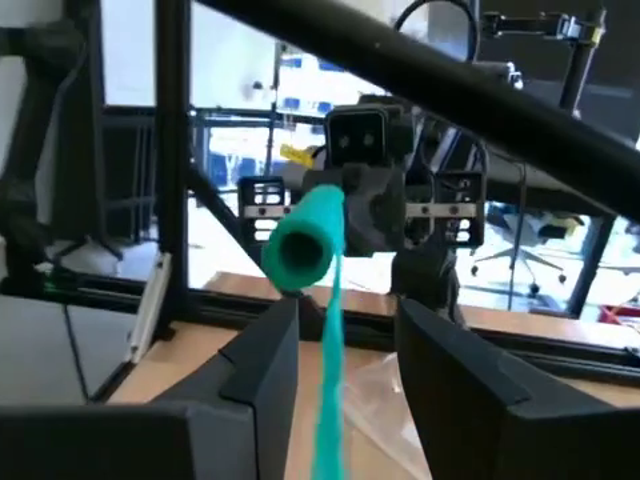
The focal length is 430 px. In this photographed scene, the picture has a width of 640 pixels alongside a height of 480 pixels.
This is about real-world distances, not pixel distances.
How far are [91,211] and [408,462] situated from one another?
2.669m

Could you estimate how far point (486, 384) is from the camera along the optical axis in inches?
2.53

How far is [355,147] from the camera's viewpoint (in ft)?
1.093

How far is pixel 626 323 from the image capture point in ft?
7.205

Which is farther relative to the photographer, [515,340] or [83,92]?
[83,92]

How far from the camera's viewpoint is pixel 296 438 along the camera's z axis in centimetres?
44.8

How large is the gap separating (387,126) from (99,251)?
8.835ft

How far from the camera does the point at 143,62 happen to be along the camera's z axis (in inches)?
98.96

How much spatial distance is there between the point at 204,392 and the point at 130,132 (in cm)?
285.8

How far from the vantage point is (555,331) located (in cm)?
71.8

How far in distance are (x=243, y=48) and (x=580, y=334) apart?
9.520 ft

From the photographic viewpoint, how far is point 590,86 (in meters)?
3.128

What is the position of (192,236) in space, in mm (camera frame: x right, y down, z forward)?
(-180, -5, 605)

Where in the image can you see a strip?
(328,399)

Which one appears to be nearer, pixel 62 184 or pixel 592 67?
pixel 62 184

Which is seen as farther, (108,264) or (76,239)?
(76,239)

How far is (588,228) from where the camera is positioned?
260.6 cm

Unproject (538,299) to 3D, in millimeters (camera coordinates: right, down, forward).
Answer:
(1326, 361, 2645)
